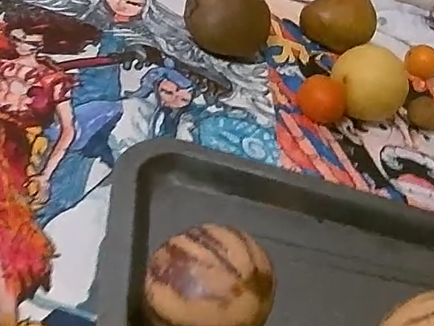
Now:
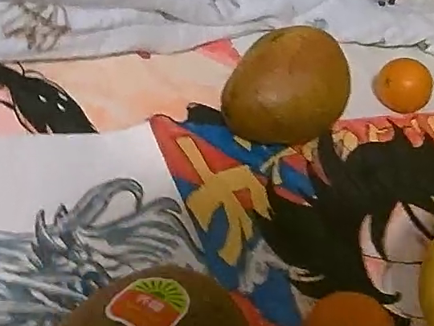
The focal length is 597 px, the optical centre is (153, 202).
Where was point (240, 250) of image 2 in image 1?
[283, 62]
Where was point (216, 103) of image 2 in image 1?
[297, 19]
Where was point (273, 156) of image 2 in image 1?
[320, 51]
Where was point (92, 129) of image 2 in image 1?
hidden
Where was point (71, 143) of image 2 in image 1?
hidden
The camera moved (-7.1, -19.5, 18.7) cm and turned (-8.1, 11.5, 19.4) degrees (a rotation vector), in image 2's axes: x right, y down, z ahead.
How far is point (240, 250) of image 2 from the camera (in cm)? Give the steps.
In image 1: (283, 62)
Lens distortion: too large to triangulate
Estimated depth ≈ 23.0 cm
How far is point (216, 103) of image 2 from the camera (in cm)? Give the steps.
In image 1: (297, 19)
Lens distortion: too large to triangulate
Estimated depth ≈ 29.5 cm
